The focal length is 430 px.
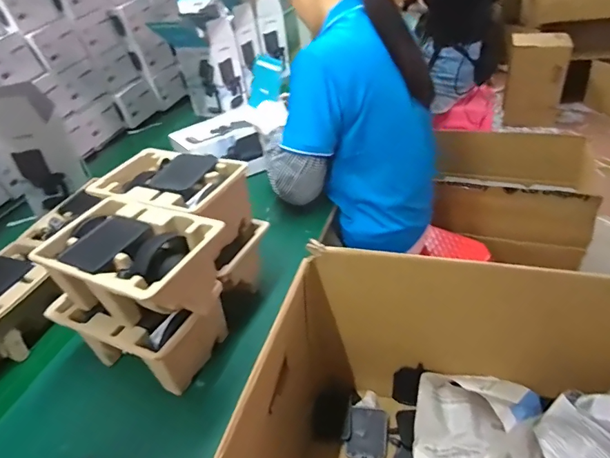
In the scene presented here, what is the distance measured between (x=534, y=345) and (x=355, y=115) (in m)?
0.55

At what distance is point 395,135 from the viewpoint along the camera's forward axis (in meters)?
0.87

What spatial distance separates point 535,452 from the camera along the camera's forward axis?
27.33 inches

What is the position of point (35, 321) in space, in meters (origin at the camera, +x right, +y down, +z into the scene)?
(-0.477, 0.163, 0.769)

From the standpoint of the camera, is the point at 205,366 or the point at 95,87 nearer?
the point at 205,366

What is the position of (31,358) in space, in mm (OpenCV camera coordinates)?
(-454, 215, 721)

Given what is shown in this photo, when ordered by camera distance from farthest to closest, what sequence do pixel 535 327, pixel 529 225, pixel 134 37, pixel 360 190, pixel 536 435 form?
pixel 134 37 → pixel 529 225 → pixel 360 190 → pixel 535 327 → pixel 536 435

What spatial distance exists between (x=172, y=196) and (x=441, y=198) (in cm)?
90.5

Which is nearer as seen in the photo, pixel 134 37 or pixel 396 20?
pixel 396 20

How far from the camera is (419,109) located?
0.89 metres

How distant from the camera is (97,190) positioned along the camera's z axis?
2.268 ft

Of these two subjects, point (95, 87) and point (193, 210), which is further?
point (95, 87)

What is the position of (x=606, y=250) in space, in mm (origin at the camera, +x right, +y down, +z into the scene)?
(1398, 101, 2017)

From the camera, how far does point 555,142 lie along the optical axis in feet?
4.79

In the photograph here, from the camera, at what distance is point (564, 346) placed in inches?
31.86

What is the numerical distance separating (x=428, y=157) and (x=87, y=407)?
772mm

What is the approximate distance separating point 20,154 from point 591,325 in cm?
118.3

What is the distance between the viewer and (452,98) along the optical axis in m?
1.74

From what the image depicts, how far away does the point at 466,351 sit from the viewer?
867 mm

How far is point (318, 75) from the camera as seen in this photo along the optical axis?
0.79 m

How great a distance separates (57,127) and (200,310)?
0.67 meters

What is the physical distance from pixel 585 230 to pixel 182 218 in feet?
3.64

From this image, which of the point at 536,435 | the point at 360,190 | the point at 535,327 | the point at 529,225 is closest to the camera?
the point at 536,435
